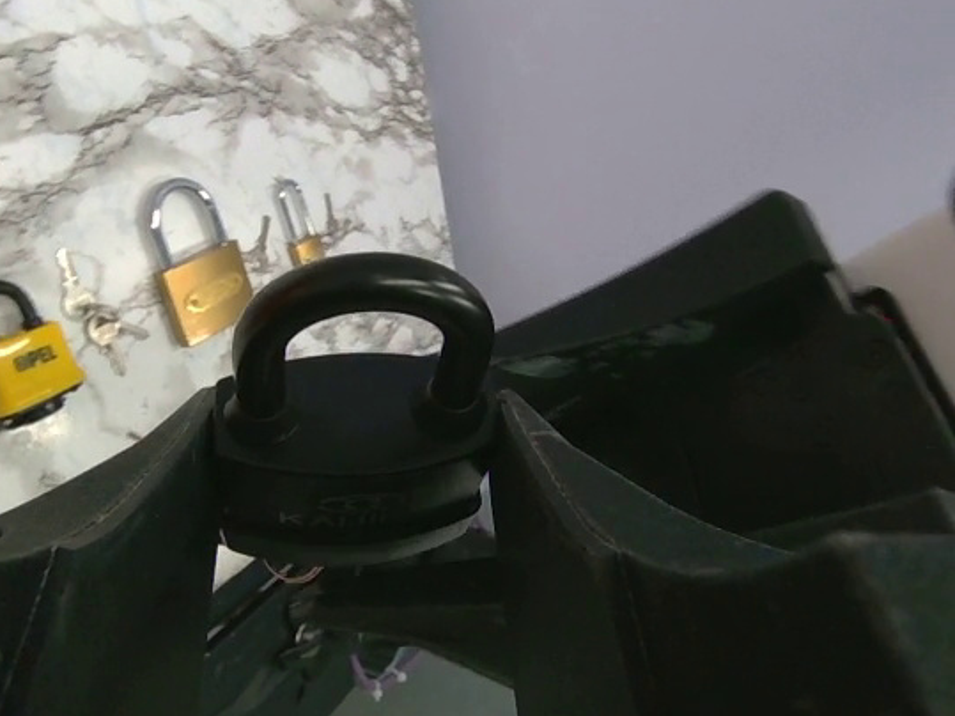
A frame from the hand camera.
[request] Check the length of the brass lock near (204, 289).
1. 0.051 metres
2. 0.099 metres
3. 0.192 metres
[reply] 2
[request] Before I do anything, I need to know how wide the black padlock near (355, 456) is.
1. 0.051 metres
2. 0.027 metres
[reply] 1
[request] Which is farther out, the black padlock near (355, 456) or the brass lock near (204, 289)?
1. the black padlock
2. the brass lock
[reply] 2
